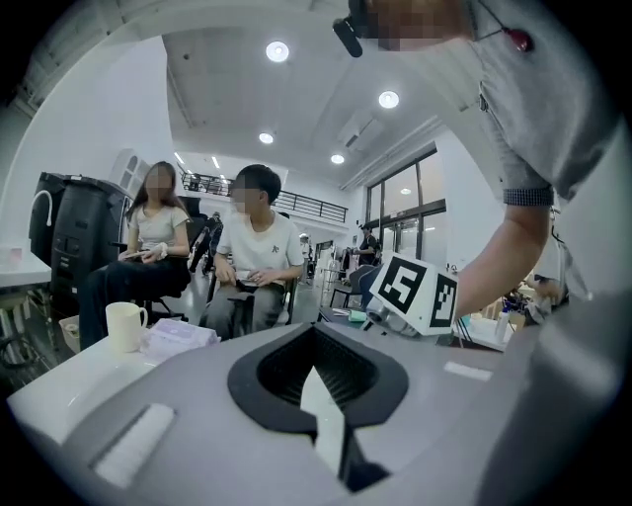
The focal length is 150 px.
At what distance from the camera does the spot at pixel (355, 155) appear?
A. 1160 cm
B. 547 cm
B
Estimate the camera's range to the spot at pixel (422, 268).
A. 25 cm
B. 4 cm
C. 7 cm
D. 13 cm
D
The spot at pixel (422, 268) from the spot at pixel (355, 155), distance?
A. 402 cm
B. 1146 cm
C. 679 cm
D. 1935 cm
C
Need to know the nearer one: the spot at pixel (418, 146) or the spot at pixel (201, 194).
A. the spot at pixel (418, 146)
B. the spot at pixel (201, 194)
A
please estimate depth for the spot at pixel (363, 191)
A. 312 cm
B. 636 cm
B
